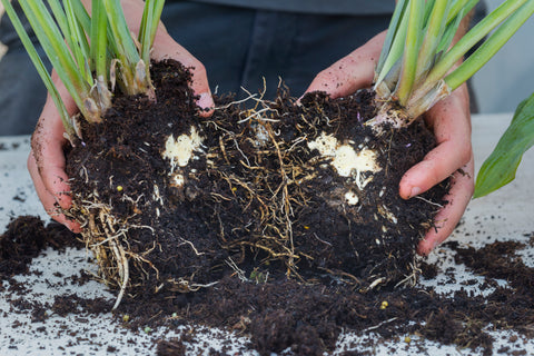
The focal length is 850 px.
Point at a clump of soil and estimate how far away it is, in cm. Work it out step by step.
Position in the image: (247, 191)
Edges: (73, 185), (444, 201)
Apparent size = sqrt((444 - 73)**2 + (201 - 185)**2) = 371 px
Real size ~ 25.0 cm
Depth = focal length * real size / apparent size = 850 * 25.0 / 371 = 57.3 cm
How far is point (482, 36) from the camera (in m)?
0.546
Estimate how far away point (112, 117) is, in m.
0.548
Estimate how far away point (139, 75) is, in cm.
54.8
